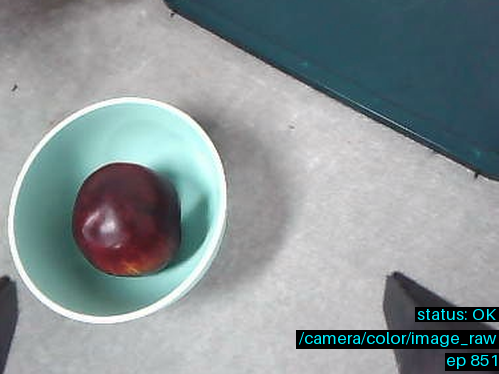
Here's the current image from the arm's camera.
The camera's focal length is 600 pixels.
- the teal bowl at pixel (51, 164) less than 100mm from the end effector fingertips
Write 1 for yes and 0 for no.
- 0
